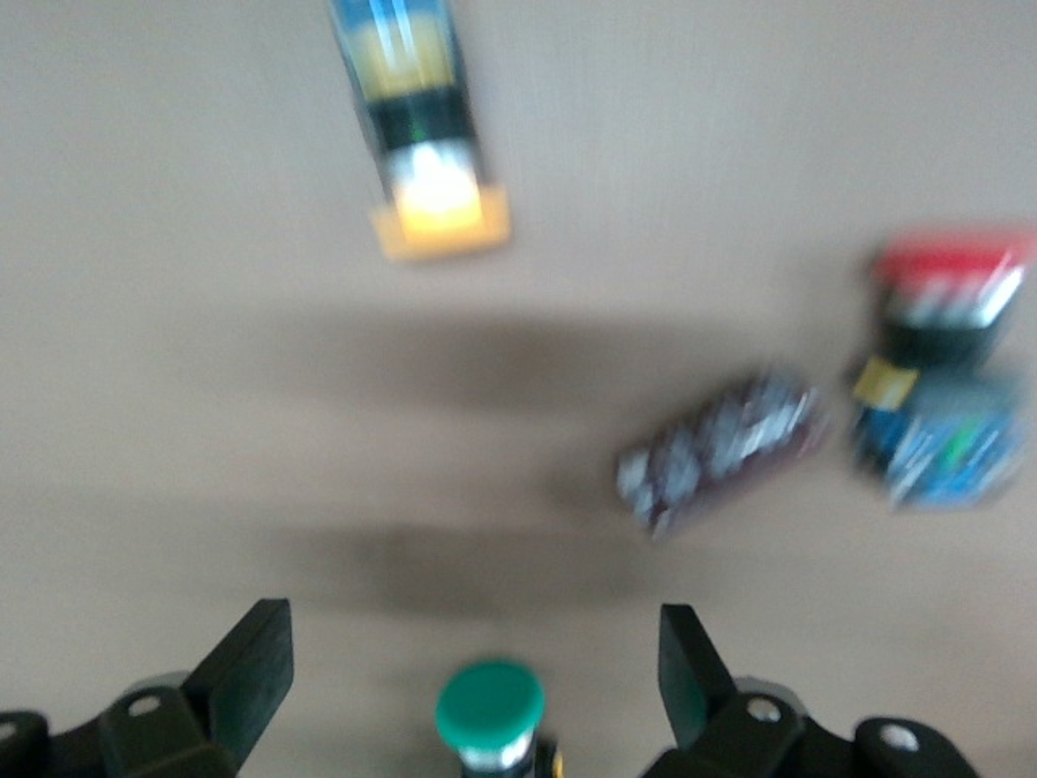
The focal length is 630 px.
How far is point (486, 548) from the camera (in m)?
0.229
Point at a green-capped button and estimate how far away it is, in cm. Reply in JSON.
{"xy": [491, 704], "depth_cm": 22.9}
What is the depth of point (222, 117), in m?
0.192
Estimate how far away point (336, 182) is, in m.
0.197
